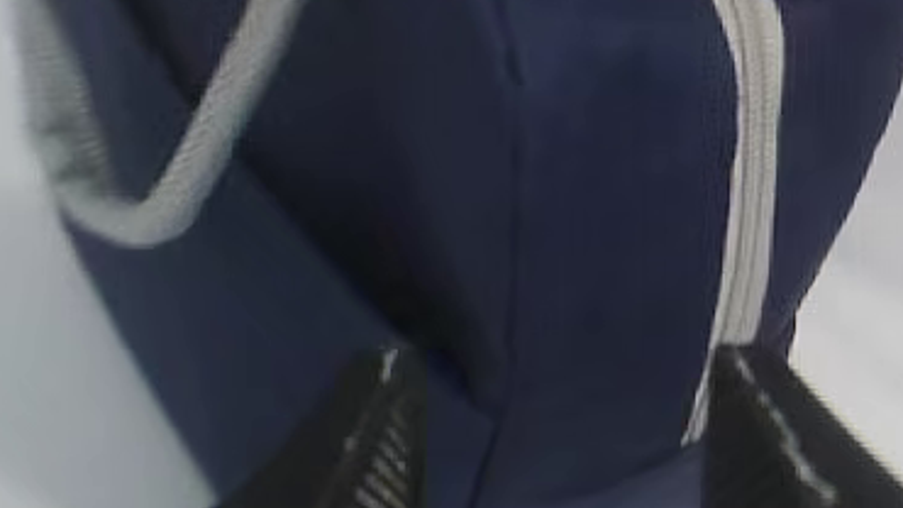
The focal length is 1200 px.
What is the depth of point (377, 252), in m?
0.240
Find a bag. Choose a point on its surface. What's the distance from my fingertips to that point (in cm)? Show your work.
Where the fingertips would meet: at (571, 469), depth ≈ 12.0 cm
Bag: at (401, 57), depth ≈ 21.1 cm
Forward = object depth - fingertip depth = 21.1 - 12.0 = 9.1 cm
Right of the fingertips ≈ -2.8 cm
Down from the fingertips ≈ -4.5 cm
Straight-line distance = sqrt(forward^2 + right^2 + down^2) = sqrt(9.1^2 + (-2.8)^2 + (-4.5)^2) = 10.5 cm
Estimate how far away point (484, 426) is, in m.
0.229
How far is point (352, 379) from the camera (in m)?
0.106
